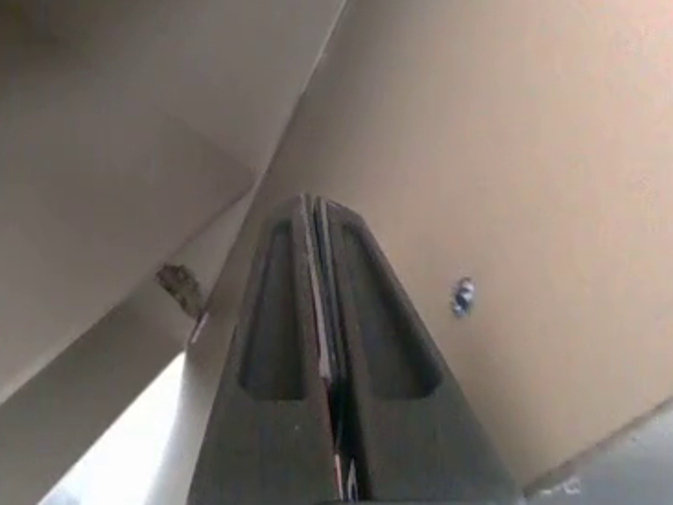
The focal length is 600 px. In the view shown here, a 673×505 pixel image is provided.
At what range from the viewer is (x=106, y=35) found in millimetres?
500

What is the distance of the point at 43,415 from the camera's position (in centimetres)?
57.2

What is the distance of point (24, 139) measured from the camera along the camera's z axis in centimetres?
42.9

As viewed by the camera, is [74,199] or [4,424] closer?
[74,199]

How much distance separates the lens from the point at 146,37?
487 mm

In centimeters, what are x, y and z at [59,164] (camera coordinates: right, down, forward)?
(-20.8, -6.6, 42.8)

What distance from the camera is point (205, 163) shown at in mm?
504

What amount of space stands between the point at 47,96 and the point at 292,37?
210 mm

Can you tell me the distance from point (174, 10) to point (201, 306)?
0.292m

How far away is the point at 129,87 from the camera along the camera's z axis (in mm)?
517

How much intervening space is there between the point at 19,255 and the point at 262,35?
236 millimetres

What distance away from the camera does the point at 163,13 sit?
0.469 metres

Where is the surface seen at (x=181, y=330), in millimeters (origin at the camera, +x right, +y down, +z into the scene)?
(-173, 87, 652)

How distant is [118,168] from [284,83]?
14.5cm

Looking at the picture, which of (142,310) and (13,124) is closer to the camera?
(13,124)

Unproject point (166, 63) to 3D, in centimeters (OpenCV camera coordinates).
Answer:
(-14.4, -16.0, 49.2)

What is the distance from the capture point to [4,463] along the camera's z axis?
0.530 meters

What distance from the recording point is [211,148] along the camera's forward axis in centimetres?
51.7

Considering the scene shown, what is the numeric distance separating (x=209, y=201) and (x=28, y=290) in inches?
6.49

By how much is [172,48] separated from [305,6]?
13.0 centimetres
